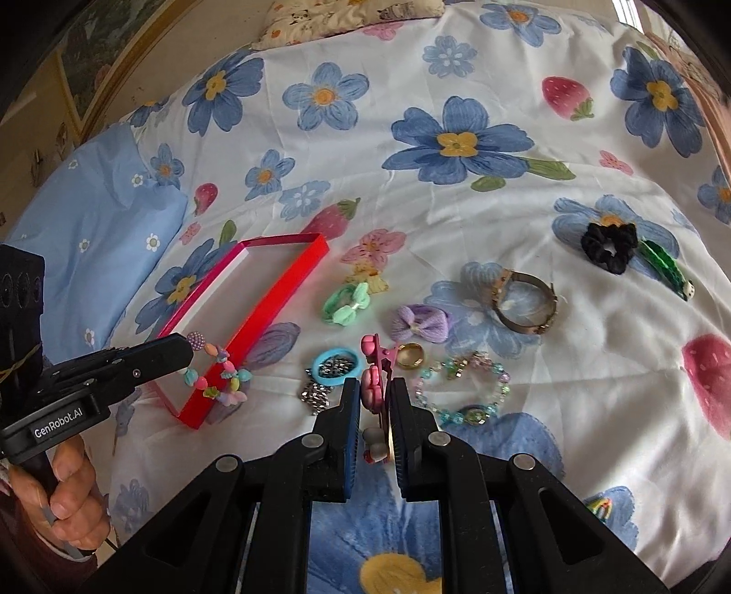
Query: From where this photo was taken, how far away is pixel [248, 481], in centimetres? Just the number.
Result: 6.5
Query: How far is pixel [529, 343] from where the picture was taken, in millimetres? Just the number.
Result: 191
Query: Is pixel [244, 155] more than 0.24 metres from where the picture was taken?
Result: Yes
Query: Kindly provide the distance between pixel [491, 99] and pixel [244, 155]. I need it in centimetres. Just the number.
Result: 57.8
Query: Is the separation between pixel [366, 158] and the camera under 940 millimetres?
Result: Yes
